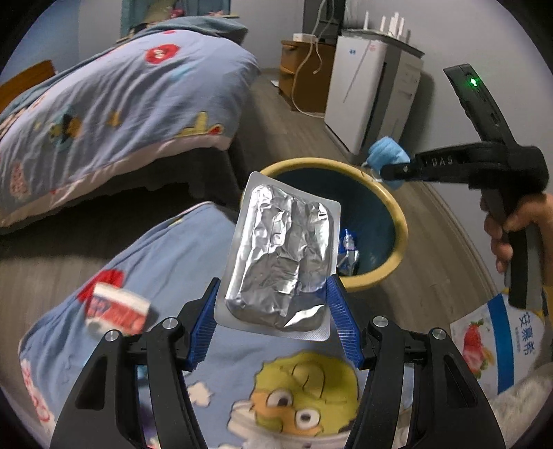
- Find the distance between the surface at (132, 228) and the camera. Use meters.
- Roughly 0.574 m.
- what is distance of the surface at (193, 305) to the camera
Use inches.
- Roughly 3.4 in.
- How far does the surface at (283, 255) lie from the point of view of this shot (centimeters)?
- Roughly 11.3 cm.
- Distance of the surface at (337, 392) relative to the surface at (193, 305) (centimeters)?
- Roughly 19.7 cm.
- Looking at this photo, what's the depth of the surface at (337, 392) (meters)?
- Roughly 0.173 m.
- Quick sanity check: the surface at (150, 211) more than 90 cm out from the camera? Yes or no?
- No.
